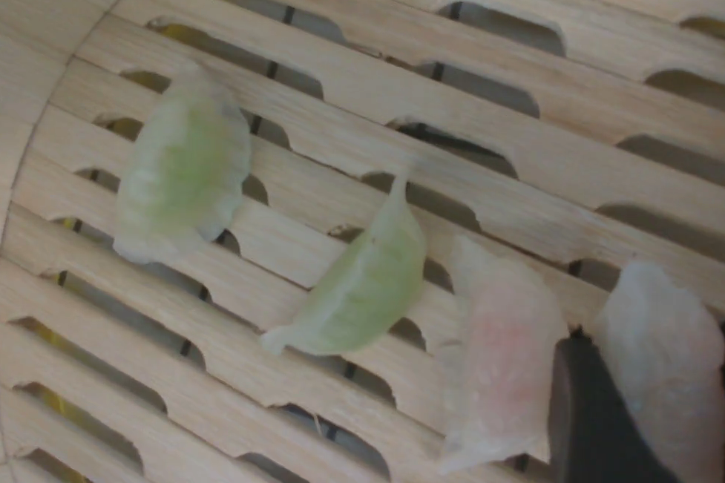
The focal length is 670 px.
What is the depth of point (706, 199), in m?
0.134
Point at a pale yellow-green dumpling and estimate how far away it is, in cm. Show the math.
Pixel: (179, 198)
Edge pixels: (156, 260), (220, 83)
Span in the image = sqrt((220 - 156)^2 + (260 - 83)^2) = 188 px
True span ≈ 4.6 cm
Depth = focal length * true span / span in the image = 670 * 4.6 / 188 = 16.4 cm
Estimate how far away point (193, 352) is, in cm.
16.4
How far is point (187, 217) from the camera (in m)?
0.159
